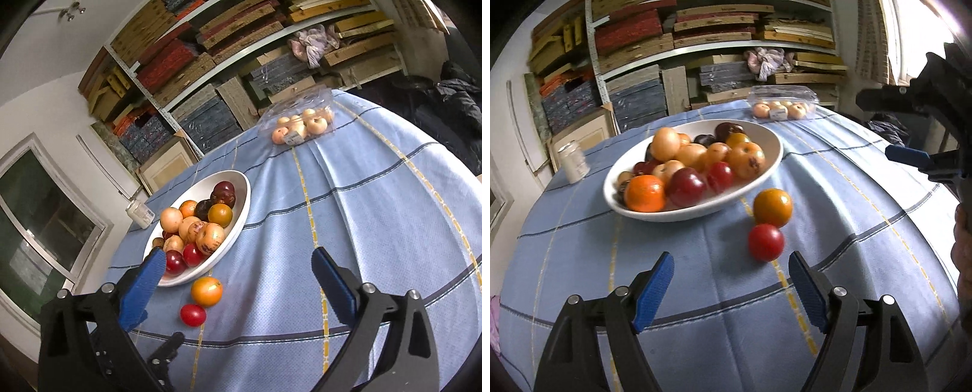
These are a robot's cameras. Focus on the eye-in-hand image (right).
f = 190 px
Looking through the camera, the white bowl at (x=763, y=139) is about 26.6 cm away.
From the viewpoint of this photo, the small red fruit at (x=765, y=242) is 13.7 cm away.
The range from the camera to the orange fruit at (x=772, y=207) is 15.3 cm.
